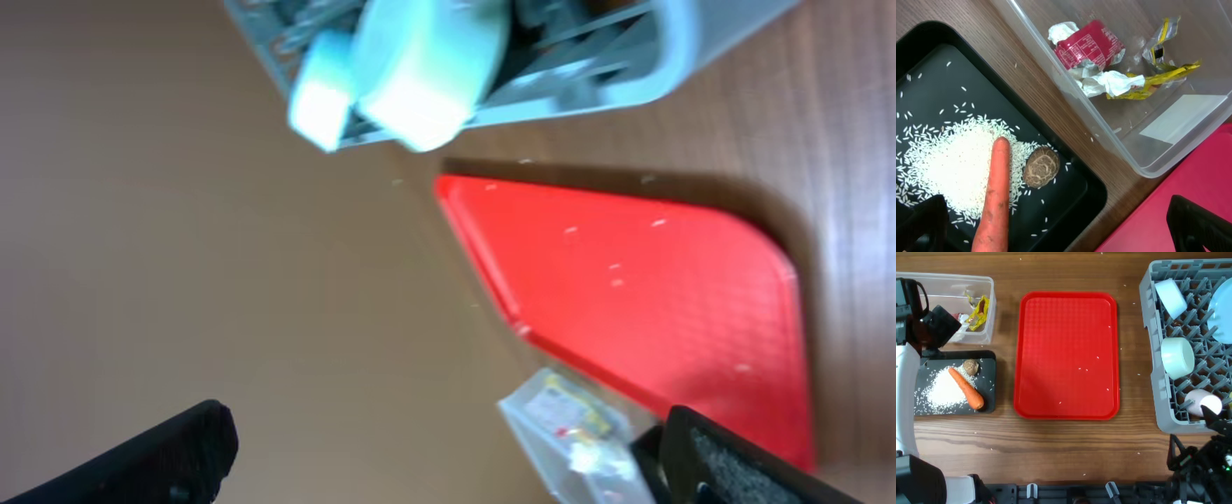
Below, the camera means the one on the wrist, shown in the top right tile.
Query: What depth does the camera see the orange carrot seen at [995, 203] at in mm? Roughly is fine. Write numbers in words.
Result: two hundred forty-three millimetres
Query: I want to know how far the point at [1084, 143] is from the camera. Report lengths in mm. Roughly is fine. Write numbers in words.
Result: two hundred ninety-six millimetres
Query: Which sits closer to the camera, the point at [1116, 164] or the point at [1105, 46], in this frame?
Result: the point at [1105, 46]
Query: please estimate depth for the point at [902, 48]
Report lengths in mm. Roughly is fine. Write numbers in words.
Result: two hundred eleven millimetres
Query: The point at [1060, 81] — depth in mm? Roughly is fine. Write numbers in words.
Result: two hundred forty-seven millimetres
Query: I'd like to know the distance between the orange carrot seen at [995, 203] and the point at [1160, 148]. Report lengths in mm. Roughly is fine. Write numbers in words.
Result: one hundred eighty-five millimetres
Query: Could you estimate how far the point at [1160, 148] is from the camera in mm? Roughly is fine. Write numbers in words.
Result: two hundred thirty-nine millimetres
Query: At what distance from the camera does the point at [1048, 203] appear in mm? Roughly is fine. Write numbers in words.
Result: two hundred eighty-eight millimetres
